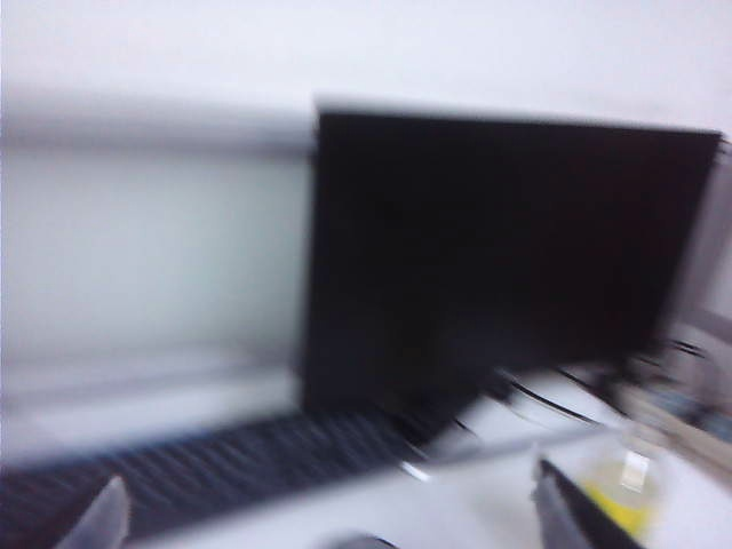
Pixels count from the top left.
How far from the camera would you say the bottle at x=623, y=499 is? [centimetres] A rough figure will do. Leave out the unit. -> 46
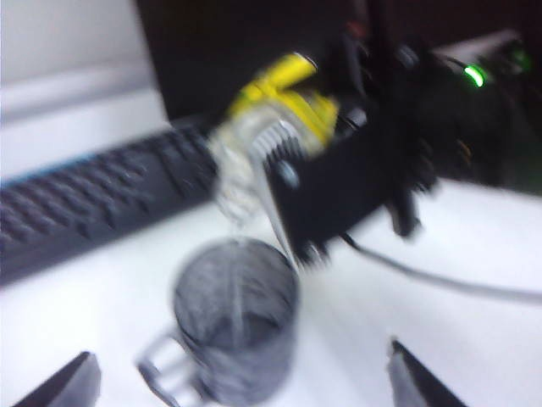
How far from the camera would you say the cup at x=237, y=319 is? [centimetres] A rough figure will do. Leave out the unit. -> 32
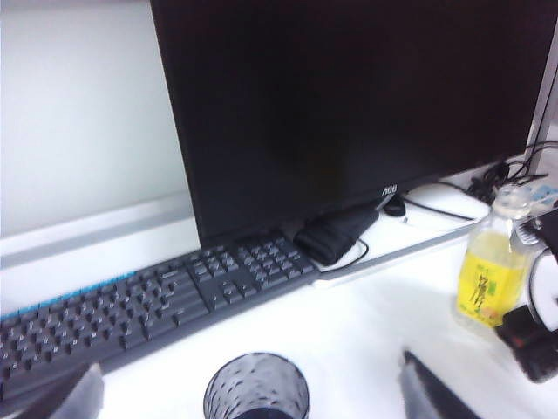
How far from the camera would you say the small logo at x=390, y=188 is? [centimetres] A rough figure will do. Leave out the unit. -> 56
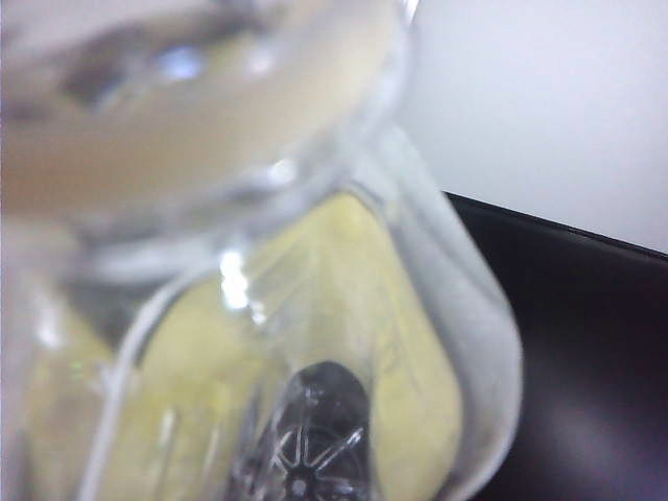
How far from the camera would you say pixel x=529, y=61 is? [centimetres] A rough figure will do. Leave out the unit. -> 32
